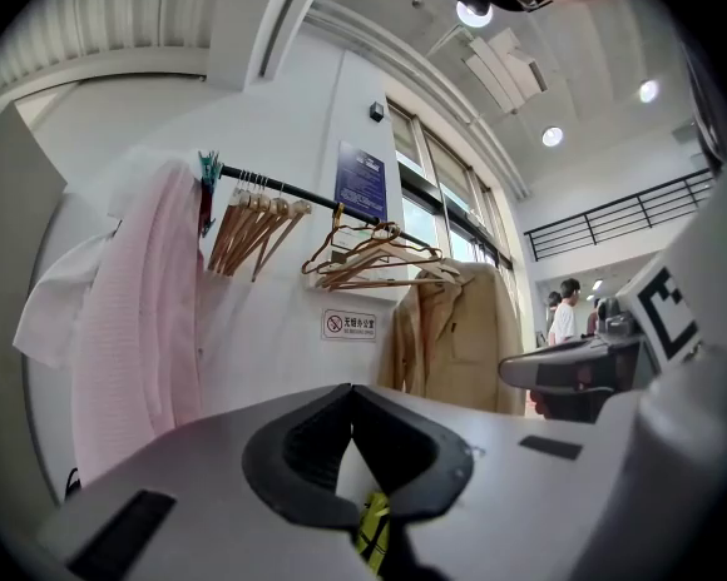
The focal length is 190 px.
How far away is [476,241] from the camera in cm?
262.3

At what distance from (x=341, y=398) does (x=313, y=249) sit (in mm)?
666

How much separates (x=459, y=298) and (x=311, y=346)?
533mm

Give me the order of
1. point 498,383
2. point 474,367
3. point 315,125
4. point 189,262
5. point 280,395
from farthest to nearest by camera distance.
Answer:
point 315,125
point 280,395
point 474,367
point 498,383
point 189,262

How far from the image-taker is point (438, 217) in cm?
202.7

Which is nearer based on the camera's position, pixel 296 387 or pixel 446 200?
pixel 296 387

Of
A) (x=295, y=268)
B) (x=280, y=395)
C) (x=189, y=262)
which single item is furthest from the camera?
(x=295, y=268)

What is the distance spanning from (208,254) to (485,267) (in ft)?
2.87

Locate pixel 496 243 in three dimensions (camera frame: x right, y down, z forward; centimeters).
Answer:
(246.1, -86.4, 307.5)

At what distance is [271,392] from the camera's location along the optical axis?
537 millimetres

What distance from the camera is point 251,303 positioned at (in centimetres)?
55.7

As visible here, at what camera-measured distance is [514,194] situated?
4436 millimetres

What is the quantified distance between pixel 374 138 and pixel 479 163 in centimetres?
427.7

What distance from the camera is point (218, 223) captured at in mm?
522

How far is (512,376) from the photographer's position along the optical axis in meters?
0.14

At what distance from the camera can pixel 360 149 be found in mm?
979

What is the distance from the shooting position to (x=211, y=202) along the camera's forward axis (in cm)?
31.6

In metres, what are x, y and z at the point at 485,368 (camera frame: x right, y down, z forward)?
(0.346, 0.218, 0.464)

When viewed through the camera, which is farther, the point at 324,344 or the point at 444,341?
the point at 324,344

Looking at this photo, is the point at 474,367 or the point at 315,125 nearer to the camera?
the point at 474,367

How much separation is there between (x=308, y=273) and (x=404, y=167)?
176.3 centimetres

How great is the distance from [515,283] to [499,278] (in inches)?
162.14

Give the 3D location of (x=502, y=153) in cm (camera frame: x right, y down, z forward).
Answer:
(341.4, -332.7, 347.8)
